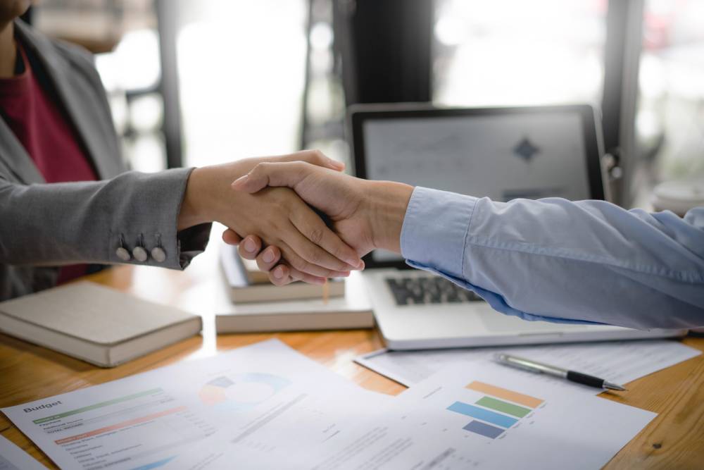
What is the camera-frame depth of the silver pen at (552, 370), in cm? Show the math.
Opposite edges: (496, 357), (624, 390)
True span across the view ≈ 18.9 cm
Apparent span = √((624 − 496)² + (390 − 357)²) = 132 px
Focal length ≈ 590 px
Distance = focal length × true span ÷ apparent span = 590 × 18.9 ÷ 132 = 84.5 cm
